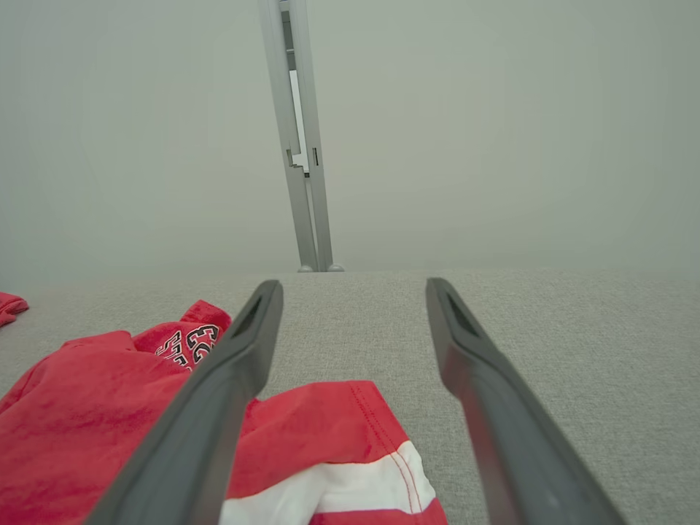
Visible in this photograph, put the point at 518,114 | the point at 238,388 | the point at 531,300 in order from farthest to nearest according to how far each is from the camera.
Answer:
the point at 518,114
the point at 531,300
the point at 238,388

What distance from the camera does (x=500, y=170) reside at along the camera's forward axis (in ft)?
2.298

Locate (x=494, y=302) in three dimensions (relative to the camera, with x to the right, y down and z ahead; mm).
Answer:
(156, 44, 396)

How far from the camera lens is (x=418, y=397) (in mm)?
280

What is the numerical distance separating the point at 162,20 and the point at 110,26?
0.110 m

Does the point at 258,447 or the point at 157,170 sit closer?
the point at 258,447

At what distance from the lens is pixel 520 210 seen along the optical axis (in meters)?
0.726

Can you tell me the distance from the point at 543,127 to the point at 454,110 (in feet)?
0.536

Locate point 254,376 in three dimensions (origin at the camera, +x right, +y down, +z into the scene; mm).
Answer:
(-22, 27, 85)

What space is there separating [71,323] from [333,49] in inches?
23.49

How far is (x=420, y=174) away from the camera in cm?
72.0

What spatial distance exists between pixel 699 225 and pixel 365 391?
808 mm

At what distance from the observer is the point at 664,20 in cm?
57.1

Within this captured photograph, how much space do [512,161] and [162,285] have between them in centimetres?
64.5

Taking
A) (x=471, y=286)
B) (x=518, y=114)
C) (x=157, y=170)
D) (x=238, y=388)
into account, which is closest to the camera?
(x=238, y=388)

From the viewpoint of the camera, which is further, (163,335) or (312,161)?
(312,161)

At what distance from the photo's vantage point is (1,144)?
0.786 m

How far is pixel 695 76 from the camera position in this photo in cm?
59.7

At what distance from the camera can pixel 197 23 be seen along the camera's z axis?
649mm

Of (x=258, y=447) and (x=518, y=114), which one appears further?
(x=518, y=114)

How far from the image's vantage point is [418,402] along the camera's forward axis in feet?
0.901

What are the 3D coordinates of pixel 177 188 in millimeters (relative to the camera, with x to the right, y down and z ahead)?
(-382, -164, 787)

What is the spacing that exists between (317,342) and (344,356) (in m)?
0.035
